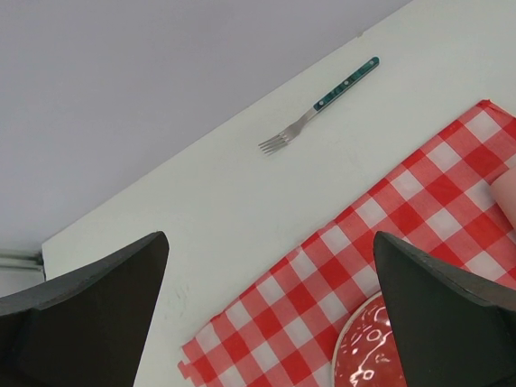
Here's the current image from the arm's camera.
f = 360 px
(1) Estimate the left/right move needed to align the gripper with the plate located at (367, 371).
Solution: right 11.2 centimeters
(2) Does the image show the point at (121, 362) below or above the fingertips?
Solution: below
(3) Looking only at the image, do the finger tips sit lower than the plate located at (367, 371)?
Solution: no
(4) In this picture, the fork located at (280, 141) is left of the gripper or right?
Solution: right
